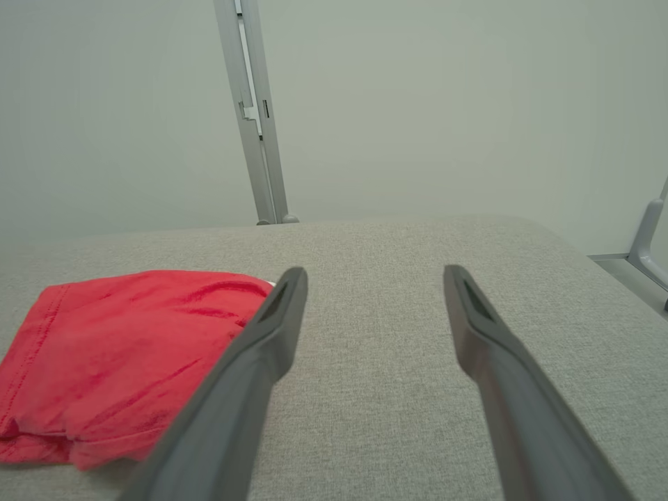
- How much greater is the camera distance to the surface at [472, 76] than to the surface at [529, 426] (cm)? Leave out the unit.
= 59.4
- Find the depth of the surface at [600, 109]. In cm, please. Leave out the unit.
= 67.5
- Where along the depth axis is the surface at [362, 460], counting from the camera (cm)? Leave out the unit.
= 19.9
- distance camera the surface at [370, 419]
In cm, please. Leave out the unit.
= 22.0
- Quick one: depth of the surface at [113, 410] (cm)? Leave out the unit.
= 18.3
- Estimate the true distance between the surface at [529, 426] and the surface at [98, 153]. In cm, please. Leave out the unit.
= 89.2
